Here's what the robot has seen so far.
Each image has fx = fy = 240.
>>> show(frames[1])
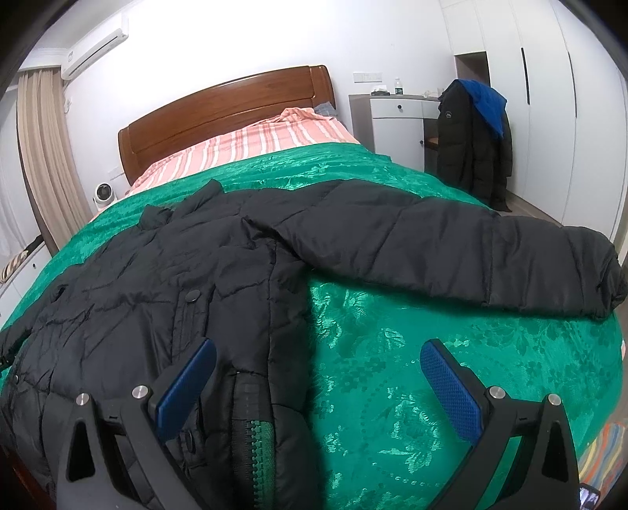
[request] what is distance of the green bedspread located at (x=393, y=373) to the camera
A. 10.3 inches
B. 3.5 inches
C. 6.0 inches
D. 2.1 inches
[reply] C.
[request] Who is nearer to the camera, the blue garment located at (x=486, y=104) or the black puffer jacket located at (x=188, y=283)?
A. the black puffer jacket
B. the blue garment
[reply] A.
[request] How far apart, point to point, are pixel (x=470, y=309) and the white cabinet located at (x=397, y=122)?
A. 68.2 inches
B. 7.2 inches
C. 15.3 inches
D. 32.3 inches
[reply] A.
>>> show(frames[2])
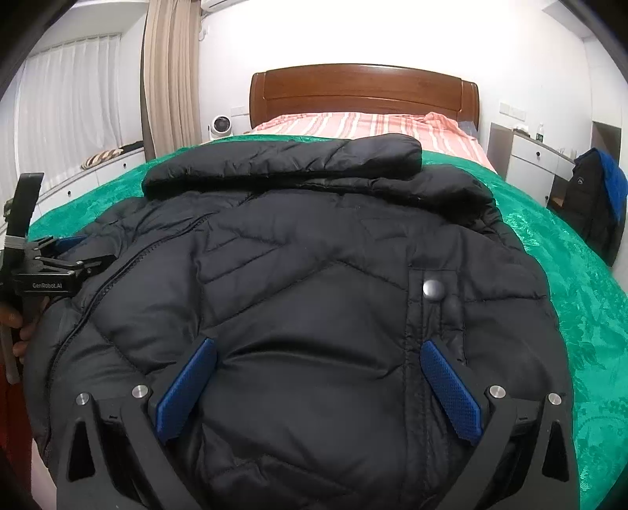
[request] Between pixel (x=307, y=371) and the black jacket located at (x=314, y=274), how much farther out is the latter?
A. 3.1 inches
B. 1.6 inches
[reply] B.
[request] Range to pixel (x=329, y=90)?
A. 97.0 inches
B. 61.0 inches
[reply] B.
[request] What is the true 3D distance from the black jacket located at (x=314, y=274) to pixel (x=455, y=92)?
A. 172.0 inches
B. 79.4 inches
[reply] B.
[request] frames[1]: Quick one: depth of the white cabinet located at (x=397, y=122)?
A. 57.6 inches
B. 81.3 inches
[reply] A.
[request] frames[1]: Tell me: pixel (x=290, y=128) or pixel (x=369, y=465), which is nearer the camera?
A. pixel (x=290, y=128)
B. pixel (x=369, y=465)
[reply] B.
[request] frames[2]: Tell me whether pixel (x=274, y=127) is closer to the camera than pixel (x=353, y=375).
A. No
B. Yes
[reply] A.
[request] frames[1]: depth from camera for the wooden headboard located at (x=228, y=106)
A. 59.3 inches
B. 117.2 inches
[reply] A.
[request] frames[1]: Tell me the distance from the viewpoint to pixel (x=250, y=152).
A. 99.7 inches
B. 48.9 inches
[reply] B.
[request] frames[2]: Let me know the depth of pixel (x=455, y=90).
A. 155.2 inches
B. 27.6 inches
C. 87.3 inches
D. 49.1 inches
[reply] D.
